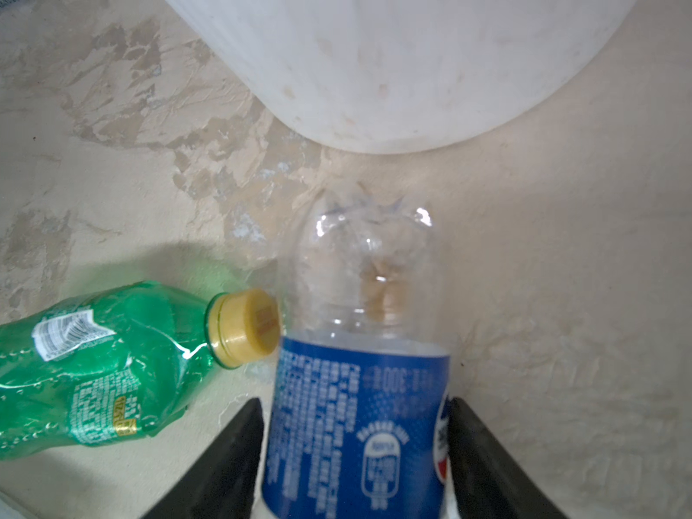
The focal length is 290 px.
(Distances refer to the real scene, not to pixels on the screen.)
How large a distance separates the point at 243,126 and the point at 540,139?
16.0 cm

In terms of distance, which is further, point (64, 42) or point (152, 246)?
point (64, 42)

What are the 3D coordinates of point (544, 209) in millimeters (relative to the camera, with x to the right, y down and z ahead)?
(84, -20, 120)

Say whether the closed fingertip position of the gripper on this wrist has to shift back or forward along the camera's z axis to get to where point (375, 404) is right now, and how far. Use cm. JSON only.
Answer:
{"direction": "back", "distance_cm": 2.3}

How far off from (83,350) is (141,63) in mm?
197

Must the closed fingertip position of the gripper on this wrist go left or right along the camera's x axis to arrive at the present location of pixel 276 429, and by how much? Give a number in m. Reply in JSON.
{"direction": "left", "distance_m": 0.021}

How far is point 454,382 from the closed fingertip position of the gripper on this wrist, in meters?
0.05

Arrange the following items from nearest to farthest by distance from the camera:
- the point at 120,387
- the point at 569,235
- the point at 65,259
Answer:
1. the point at 569,235
2. the point at 120,387
3. the point at 65,259

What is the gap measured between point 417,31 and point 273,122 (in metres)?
0.11

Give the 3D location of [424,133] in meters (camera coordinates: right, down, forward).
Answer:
(0.034, -0.051, 0.126)

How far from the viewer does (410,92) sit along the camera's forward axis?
10.1 cm

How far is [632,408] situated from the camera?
100 millimetres

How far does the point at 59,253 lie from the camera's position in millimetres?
209

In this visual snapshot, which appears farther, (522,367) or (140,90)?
(140,90)

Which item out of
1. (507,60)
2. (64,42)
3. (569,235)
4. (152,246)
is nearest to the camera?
(507,60)

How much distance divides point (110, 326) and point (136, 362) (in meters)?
0.02

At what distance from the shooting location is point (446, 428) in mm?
84

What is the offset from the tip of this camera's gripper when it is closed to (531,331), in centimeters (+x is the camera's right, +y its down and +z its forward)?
(7.1, -2.3, 1.9)

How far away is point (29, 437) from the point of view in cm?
13.8

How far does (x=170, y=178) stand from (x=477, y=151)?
182mm

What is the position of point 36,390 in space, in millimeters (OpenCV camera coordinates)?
(-139, 55, 138)

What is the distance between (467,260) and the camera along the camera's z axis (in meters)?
0.13

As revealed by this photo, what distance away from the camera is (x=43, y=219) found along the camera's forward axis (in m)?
0.22

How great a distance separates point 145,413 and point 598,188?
0.21m

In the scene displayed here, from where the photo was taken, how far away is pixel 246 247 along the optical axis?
6.40 inches

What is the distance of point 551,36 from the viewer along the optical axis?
89mm

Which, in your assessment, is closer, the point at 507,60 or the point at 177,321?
the point at 507,60
